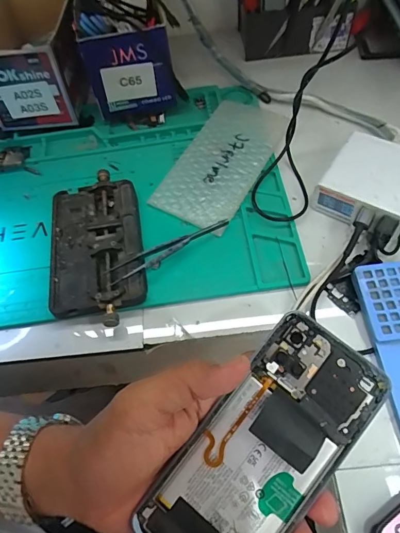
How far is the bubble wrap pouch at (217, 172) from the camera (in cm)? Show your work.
Opposite edges: (262, 108), (185, 222)
True size across the line of sight ≈ 15.4 cm
Size in the image = sqrt((262 - 185)^2 + (222 - 108)^2) = 138 px
Focal length ≈ 400 px
Distance from the camera = focal length * true size / size in the image = 400 * 15.4 / 138 = 44.6 cm
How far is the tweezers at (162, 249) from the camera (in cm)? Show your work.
Opposite edges: (111, 272), (229, 221)
True size across the line of sight ≈ 12.3 cm
Size in the image = sqrt((229 - 111)^2 + (272 - 221)^2) = 129 px
Distance from the camera = focal length * true size / size in the image = 400 * 12.3 / 129 = 38.1 cm
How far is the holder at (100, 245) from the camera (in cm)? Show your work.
Opposite edges: (108, 172), (103, 322)
True size across the line of sight ≈ 15.0 cm
Size in the image = sqrt((108 - 103)^2 + (322 - 172)^2) = 150 px
Distance from the camera = focal length * true size / size in the image = 400 * 15.0 / 150 = 40.0 cm
